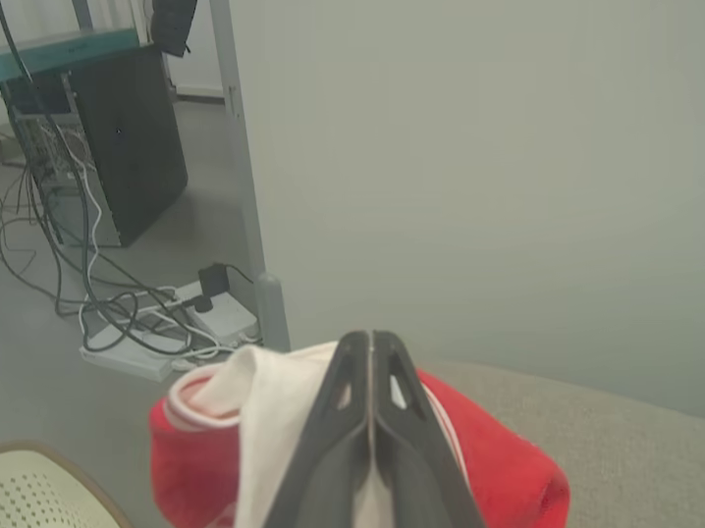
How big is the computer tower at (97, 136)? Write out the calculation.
Actual size ~ 47.2 cm
Endpoints: (79, 62), (125, 245)
Size in pixels = sqrt((125 - 79)**2 + (245 - 62)**2) = 189 px
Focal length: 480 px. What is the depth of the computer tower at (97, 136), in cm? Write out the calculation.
Depth = focal length * actual size / size in pixels = 480 * 47.2 / 189 = 119.9 cm
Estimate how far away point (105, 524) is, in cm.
55.6
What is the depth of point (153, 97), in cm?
151.2
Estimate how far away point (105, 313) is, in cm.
104.4
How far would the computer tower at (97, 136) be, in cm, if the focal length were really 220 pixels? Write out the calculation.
Depth = focal length * actual size / size in pixels = 220 * 47.2 / 189 = 54.9 cm
